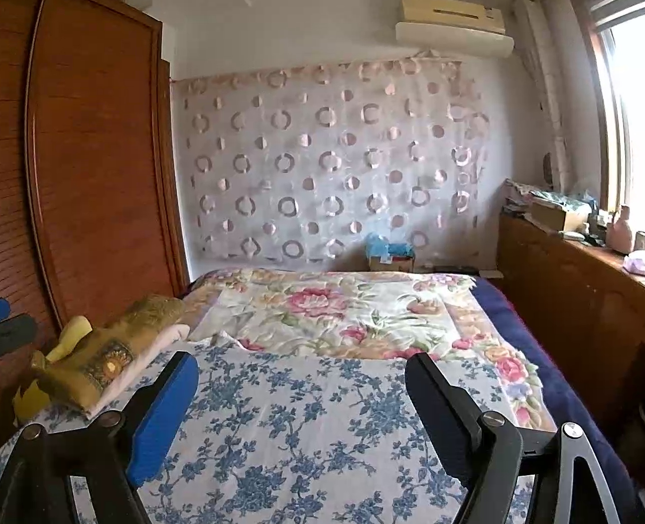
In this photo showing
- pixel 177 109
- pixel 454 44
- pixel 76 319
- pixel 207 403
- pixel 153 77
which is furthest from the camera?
pixel 177 109

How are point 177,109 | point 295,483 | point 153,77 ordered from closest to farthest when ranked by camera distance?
point 295,483
point 153,77
point 177,109

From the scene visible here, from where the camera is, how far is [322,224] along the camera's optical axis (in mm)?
2151

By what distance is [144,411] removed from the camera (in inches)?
2.93

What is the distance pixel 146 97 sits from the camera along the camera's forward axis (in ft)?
3.416

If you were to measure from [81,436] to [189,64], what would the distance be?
101.26 inches

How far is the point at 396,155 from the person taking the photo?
6.446 ft

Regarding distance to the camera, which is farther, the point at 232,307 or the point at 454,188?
the point at 454,188

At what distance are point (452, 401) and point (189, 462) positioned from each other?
32.8cm

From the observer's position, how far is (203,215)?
220.3 centimetres

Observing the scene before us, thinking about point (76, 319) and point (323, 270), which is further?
point (323, 270)

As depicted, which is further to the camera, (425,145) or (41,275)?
(425,145)

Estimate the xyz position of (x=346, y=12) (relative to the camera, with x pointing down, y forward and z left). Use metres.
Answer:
(-1.786, 1.661, -0.207)

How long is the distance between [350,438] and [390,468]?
6.5 centimetres

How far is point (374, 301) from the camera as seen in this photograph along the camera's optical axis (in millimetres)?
1287

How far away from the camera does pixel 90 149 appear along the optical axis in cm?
77.5

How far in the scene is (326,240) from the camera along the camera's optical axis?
7.145 feet

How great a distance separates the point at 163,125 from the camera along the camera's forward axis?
3.926 ft

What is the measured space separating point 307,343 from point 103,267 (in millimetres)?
764

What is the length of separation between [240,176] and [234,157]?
0.146 meters

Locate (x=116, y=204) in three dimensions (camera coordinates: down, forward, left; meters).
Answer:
(-0.221, 0.942, 0.756)

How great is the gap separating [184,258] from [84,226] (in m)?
1.539

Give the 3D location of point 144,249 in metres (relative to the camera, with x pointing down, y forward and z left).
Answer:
(-0.057, 1.126, 0.734)
